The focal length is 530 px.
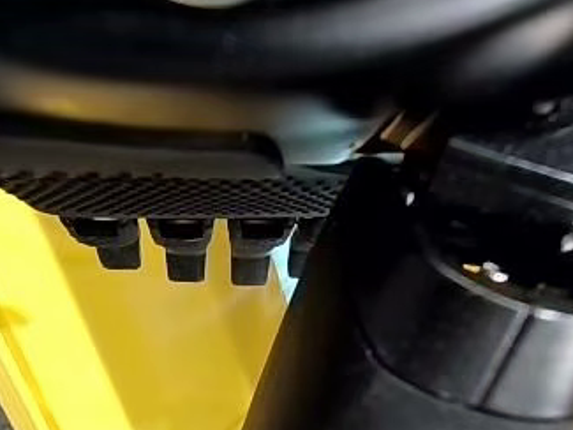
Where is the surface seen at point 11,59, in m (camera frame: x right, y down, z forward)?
(-0.026, -0.015, 0.052)

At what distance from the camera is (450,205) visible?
63mm

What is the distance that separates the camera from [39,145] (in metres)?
0.062

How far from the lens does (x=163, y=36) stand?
5.3 centimetres

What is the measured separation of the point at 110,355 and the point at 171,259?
364 mm

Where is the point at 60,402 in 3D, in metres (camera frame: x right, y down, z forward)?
(-0.202, 0.167, 0.442)

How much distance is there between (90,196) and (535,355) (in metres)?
0.070

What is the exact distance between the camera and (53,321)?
457 mm

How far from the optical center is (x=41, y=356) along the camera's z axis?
0.438 meters

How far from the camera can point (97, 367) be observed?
19.05 inches

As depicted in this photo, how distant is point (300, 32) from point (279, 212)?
5.1 centimetres

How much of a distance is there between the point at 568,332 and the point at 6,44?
0.201ft

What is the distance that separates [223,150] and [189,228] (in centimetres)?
8.7

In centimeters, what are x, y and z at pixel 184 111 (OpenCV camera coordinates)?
(-1.1, -1.1, 5.9)

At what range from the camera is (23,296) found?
439 mm

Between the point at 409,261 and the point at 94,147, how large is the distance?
0.038 m

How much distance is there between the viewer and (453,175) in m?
0.062

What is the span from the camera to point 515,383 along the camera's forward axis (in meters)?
0.056
